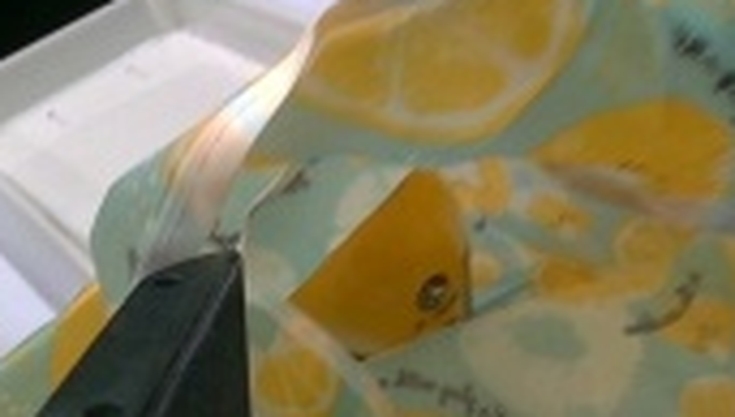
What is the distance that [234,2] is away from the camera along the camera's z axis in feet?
2.090

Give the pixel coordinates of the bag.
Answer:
(586, 229)

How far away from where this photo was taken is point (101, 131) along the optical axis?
0.612 metres

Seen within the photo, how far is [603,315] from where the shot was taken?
23.5 centimetres

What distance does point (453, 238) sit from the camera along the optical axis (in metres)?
0.240

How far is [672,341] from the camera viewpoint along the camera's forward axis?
230 mm

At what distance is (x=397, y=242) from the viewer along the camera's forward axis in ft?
0.786

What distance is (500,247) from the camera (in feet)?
0.786
